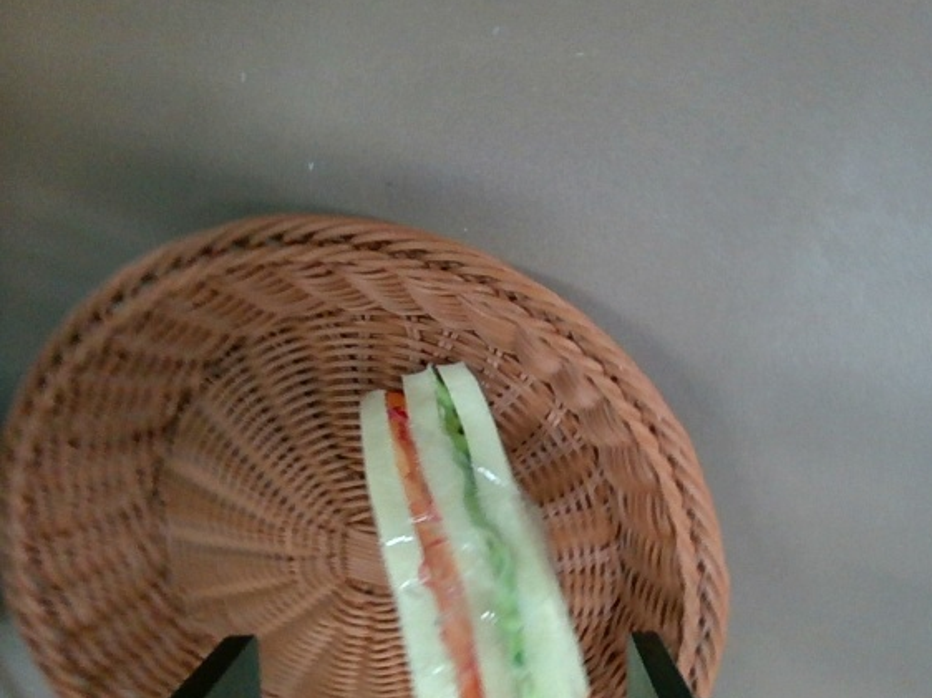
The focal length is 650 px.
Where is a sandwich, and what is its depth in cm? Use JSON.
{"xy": [471, 605], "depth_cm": 19.6}
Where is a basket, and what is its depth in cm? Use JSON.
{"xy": [199, 489], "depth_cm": 29.3}
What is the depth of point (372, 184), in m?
0.260
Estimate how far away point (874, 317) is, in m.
0.255
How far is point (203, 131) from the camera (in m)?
0.261
